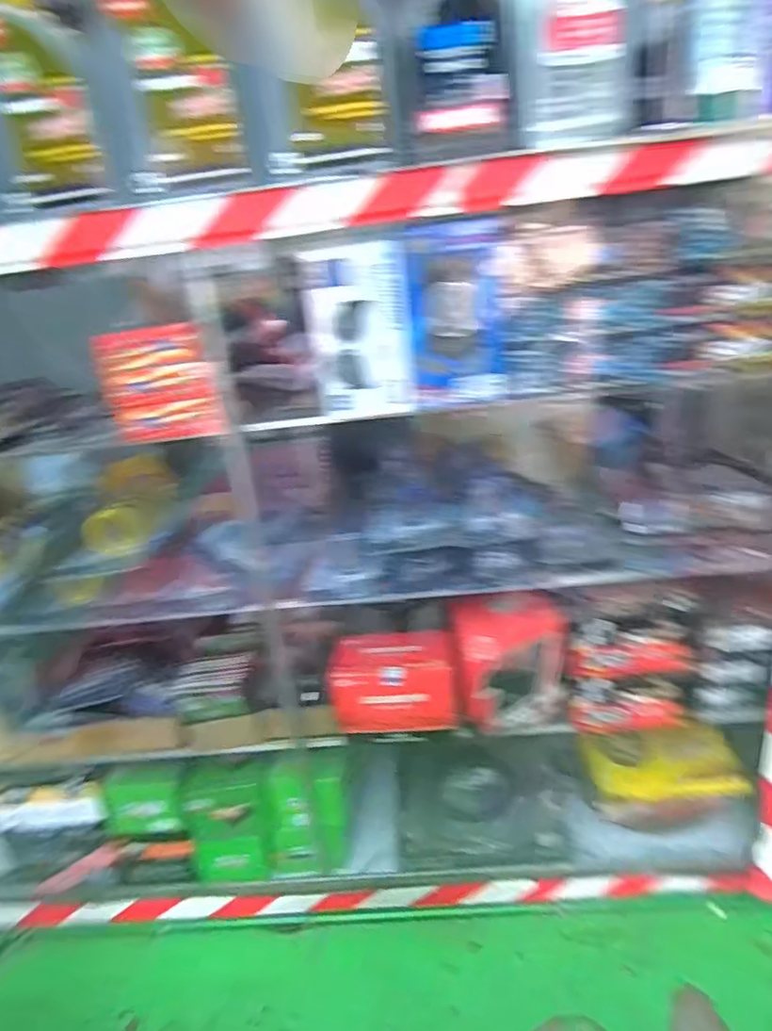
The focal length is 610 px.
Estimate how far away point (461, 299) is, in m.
0.653
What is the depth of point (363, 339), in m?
0.653
